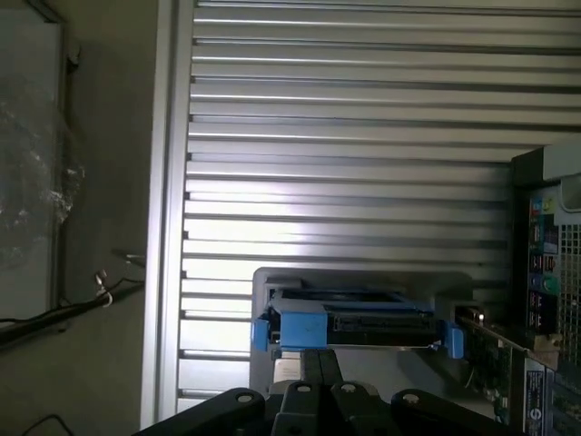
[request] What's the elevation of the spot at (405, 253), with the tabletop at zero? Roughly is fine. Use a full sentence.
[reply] The spot at (405, 253) is 0.00 metres above the tabletop.
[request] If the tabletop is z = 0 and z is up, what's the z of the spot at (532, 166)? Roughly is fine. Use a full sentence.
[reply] Measured up from the tabletop, the spot at (532, 166) is at 0.04 metres.
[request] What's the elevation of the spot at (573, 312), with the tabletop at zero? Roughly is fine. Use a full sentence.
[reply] Relative to the tabletop, the height of the spot at (573, 312) is 0.07 metres.
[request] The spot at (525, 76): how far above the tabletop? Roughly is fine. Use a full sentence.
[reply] Relative to the tabletop, the height of the spot at (525, 76) is 0.00 metres.
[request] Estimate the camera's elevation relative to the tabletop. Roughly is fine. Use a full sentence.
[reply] The lens's height over the tabletop is 0.36 metres.
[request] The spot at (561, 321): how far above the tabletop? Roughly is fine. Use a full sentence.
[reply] Measured up from the tabletop, the spot at (561, 321) is at 0.06 metres.
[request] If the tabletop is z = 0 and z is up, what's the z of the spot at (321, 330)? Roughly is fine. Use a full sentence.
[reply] Measured up from the tabletop, the spot at (321, 330) is at 0.16 metres.
